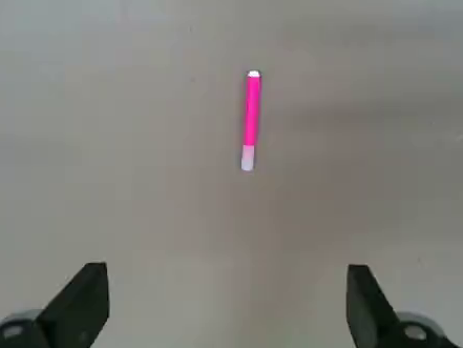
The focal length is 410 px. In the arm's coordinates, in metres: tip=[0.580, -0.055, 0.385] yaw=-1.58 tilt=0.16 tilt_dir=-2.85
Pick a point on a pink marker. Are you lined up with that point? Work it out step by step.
Pink marker: pixel (253, 90)
Spot straight below the gripper: (236, 95)
Gap right in the picture ≈ 0.022 m
Gap up in the picture ≈ 0.006 m
Picture right, in the arm's axes = (cos(yaw), sin(yaw)) = (cos(-1.58), sin(-1.58)) = (-0.009, -1.000)
Picture up, in the arm's axes = (-sin(yaw), cos(yaw)) = (1.000, -0.009)
Move = gap right * picture right + gap up * picture up = 0.022 * (-0.009, -1.000) + 0.006 * (1.000, -0.009) = (0.006, -0.022) m
Goal = tip + move = (0.580, -0.055) + (0.006, -0.022) = (0.586, -0.077) m
Distance to move = sqrt(0.006^2 + (-0.022)^2) = 0.023 m
Lined up (within 0.02 m)? 0.023 >= 0.02, so no
